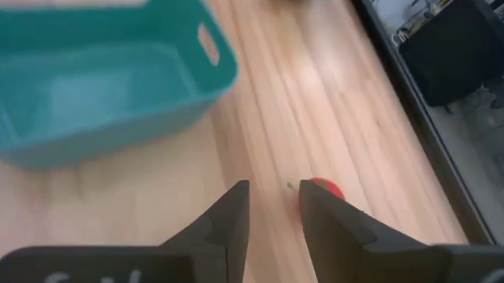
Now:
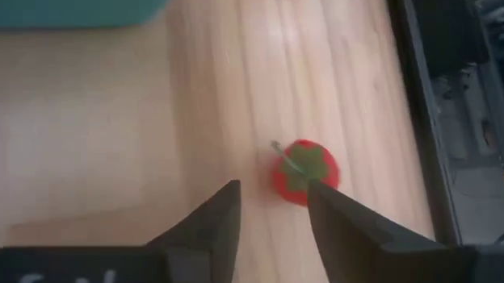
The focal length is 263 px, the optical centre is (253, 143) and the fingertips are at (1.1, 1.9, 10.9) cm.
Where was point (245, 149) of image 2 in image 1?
[274, 192]
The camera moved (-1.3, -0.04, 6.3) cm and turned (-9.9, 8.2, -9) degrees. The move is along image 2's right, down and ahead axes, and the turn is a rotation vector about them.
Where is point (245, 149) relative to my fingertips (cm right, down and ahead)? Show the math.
In image 1: (274, 192)
Lens distortion: small, but the parallax is too slight for a reliable depth
Estimated depth ≈ 16.2 cm
Right of the camera = (x − centre x) × depth ÷ focal length = (245 − 253) × 16.2 ÷ 263 = -0.5 cm
Down from the camera = (y − centre y) × depth ÷ focal length = (149 − 143) × 16.2 ÷ 263 = 0.4 cm
From the fingertips = (right, down, depth) − fingertips = (-0.5, 0.4, 16.2) − (1.1, 1.9, 10.9) = (-1.6, -1.5, 5.3) cm
If I closed now, would that point be between the fingertips? no
